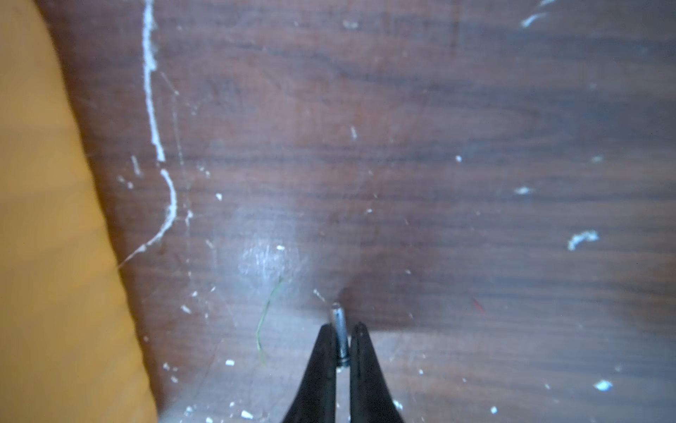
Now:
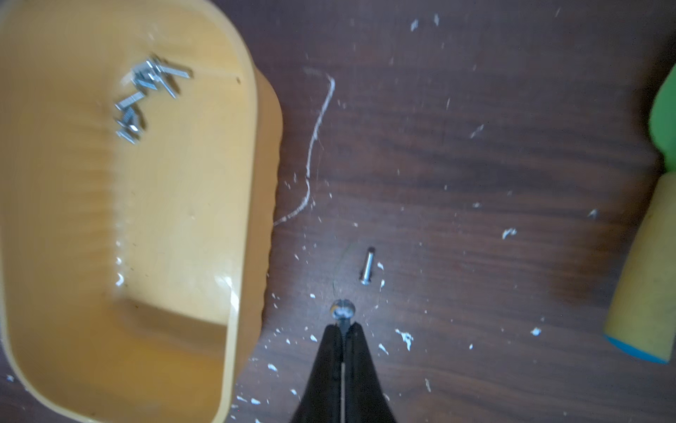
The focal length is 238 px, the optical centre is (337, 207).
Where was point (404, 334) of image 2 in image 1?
hidden
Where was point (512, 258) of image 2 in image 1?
[581, 282]
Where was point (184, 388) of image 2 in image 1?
out of view
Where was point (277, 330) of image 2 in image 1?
[188, 409]
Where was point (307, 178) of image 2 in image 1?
[162, 164]
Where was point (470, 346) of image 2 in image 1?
[493, 409]
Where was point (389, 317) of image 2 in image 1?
hidden
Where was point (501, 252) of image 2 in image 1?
[563, 273]
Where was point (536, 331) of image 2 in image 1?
[603, 384]
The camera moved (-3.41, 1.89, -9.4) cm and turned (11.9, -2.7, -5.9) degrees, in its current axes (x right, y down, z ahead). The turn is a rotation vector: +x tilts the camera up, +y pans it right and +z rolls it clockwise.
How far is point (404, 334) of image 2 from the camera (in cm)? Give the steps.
In image 1: hidden, so can't triangulate
Estimated depth ≈ 18.7 cm
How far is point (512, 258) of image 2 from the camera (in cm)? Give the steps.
In image 1: (581, 282)
Lens distortion: small
Without the rotation = (581, 282) rotated by (-11.9, 2.7, 5.9) degrees = (621, 378)
Parallax in y = 378 − 258 = 120 px
Pixels from centre = 378 − 207 = 171 px
Depth = (focal length × move down − pixels from centre × move ahead) / parallax = (238 × 1.89 − 171 × (-9.4)) / 120 = (449.82 − (-1607.4)) / 120 = 2057.22 / 120 = 17.1 cm
